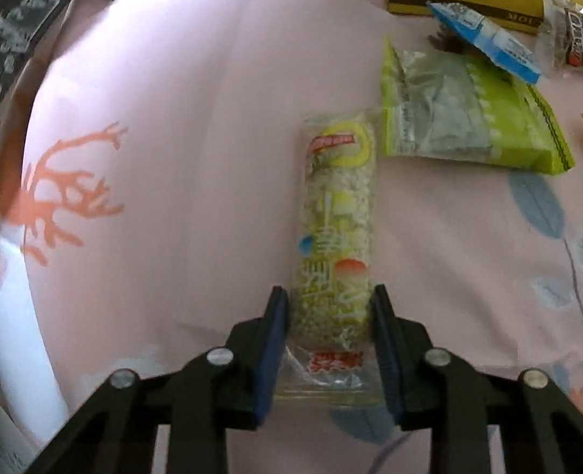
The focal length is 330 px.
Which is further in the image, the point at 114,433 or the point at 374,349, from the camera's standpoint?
the point at 374,349

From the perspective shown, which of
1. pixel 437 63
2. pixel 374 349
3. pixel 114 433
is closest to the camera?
pixel 114 433

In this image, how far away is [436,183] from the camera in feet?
0.46

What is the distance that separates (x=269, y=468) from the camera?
0.11m

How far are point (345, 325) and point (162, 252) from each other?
90 mm

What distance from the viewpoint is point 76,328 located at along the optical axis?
138mm

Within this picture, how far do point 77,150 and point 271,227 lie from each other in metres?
0.13

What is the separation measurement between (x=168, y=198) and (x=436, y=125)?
0.429 ft

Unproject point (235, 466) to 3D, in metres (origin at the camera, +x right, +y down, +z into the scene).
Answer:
(-0.026, 0.096, 0.113)

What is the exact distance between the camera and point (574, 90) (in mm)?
148

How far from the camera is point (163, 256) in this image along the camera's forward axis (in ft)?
0.48

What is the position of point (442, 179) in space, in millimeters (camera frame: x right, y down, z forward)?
(70, -26, 141)

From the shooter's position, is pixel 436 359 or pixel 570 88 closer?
pixel 436 359

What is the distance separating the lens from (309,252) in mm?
114

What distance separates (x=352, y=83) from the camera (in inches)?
6.47

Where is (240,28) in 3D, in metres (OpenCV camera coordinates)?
(-0.038, -0.139, 0.191)

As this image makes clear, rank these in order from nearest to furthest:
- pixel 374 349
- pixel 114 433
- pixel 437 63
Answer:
1. pixel 114 433
2. pixel 374 349
3. pixel 437 63

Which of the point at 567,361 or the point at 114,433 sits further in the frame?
the point at 567,361

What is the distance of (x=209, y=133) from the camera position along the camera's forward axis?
0.16 metres

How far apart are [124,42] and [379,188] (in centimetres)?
22.7

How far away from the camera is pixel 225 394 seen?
0.224 ft

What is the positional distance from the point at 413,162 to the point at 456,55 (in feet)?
0.21

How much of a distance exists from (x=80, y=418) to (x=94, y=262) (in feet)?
0.37
